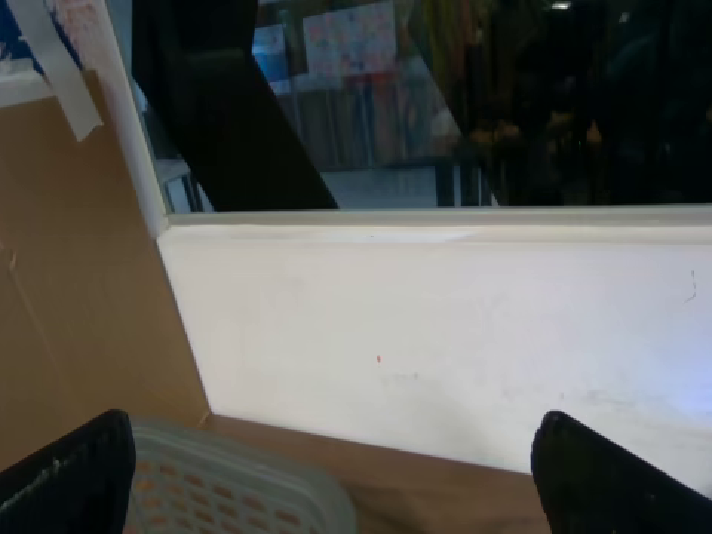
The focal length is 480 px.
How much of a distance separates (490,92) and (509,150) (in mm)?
68

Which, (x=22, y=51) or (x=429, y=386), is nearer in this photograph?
(x=22, y=51)

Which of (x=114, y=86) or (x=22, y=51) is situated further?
(x=114, y=86)

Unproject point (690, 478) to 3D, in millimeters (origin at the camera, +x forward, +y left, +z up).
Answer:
(609, -410, -260)

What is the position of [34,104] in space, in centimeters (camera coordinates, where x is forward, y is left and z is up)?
(55.4, 38.6, 19.5)

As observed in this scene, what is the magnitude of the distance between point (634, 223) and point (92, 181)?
66.4cm

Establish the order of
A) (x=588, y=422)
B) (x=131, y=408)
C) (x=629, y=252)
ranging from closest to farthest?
(x=629, y=252) → (x=588, y=422) → (x=131, y=408)

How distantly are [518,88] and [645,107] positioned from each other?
12.5cm

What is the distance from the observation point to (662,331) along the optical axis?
0.545m

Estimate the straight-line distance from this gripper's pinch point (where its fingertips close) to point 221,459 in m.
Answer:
0.362

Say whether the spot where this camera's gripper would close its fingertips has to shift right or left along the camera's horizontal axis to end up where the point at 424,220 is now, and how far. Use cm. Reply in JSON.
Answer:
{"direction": "right", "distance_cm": 9.2}

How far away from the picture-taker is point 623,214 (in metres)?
0.538

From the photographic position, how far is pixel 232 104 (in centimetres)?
65.2

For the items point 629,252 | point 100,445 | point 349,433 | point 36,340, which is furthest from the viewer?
point 349,433

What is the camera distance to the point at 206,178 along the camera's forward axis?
2.370 ft

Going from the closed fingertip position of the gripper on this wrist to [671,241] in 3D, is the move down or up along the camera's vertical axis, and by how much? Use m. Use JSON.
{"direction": "up", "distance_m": 0.060}

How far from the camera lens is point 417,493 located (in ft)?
2.243

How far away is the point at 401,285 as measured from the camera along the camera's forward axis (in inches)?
24.99

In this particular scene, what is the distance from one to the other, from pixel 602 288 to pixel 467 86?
0.270m

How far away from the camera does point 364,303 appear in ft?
2.183

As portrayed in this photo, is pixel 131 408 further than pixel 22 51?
Yes

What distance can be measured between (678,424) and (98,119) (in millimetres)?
830

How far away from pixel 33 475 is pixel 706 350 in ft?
2.093

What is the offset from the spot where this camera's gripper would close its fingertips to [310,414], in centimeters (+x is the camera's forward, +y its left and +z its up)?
(70.1, 7.0, -21.1)

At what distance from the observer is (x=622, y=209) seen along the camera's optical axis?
1.788ft

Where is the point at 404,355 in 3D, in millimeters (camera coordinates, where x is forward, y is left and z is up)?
(679, -66, -123)

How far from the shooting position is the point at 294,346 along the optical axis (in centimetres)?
74.5
